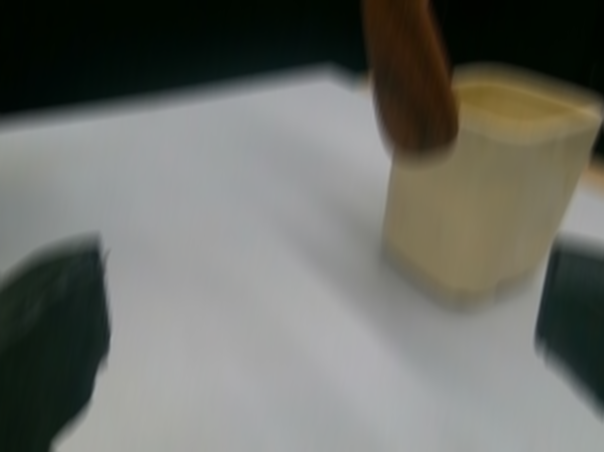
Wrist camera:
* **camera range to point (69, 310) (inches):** 2.9
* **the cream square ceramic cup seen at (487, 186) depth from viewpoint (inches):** 8.9
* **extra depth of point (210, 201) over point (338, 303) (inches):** 3.5
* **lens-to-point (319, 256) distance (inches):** 12.2
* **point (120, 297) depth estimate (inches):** 10.6
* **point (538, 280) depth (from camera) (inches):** 11.7
